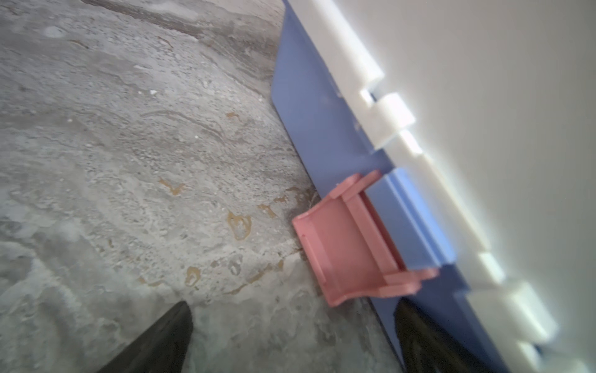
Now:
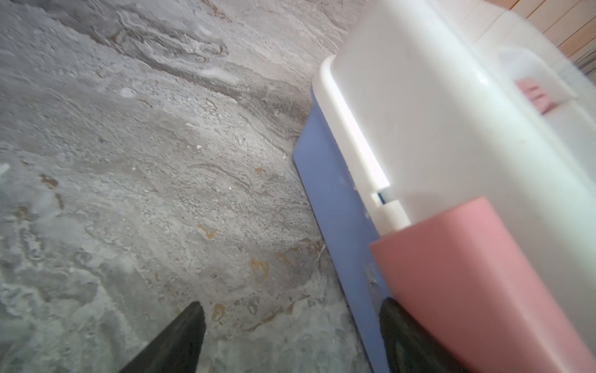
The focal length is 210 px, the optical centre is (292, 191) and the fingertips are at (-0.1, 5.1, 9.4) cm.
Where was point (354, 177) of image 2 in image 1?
[337, 78]
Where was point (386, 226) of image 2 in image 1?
[381, 128]
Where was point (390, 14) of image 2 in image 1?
out of view
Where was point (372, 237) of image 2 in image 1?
[366, 152]
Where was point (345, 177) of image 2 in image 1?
[328, 87]
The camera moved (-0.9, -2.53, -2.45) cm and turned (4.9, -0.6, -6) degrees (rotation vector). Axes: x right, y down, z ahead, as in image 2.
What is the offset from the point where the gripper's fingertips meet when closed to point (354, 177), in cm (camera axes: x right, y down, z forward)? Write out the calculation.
In image 1: (337, 78)
Lens distortion: small
With the camera's turn undone = (337, 78) rotated by (-4.9, 0.6, 6) degrees = (348, 105)
Parallax in y = 105 - 177 = -72 px
Pixels from centre = 105 - 191 = -86 px
Depth = (focal length * move down - pixels from centre * move ahead) / parallax = (210 * (-2.53) - (-86) * (-2.45)) / (-72) = (-531.3 - 210.7) / (-72) = -742 / (-72) = 10.3 cm
Right of the camera = (x - centre x) * depth / focal length = (354 - 292) * 10.3 / 210 = 3.0 cm
Down from the camera = (y - centre y) * depth / focal length = (177 - 191) * 10.3 / 210 = -0.7 cm
From the fingertips = (right, down, depth) - fingertips = (3.0, -0.7, 10.3) - (-0.1, 5.1, 9.4) = (3.1, -5.8, 0.9) cm
Would the fingertips close on that exact spot? no
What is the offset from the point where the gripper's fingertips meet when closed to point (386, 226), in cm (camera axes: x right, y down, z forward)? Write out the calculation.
In image 1: (381, 128)
Lens distortion: small
With the camera's turn undone = (381, 128) rotated by (-4.9, 0.6, 6) degrees = (387, 156)
Parallax in y = 156 - 226 = -70 px
Pixels from centre = 156 - 191 = -35 px
Depth = (focal length * move down - pixels from centre * move ahead) / parallax = (210 * (-2.53) - (-35) * (-2.45)) / (-70) = (-531.3 - 85.75) / (-70) = -617.05 / (-70) = 8.8 cm
Right of the camera ~ 3.9 cm
Down from the camera ~ 1.3 cm
From the fingertips = (right, down, depth) - fingertips = (3.9, 1.3, 8.8) - (-0.1, 5.1, 9.4) = (4.0, -3.8, -0.6) cm
Would the fingertips close on that exact spot? no
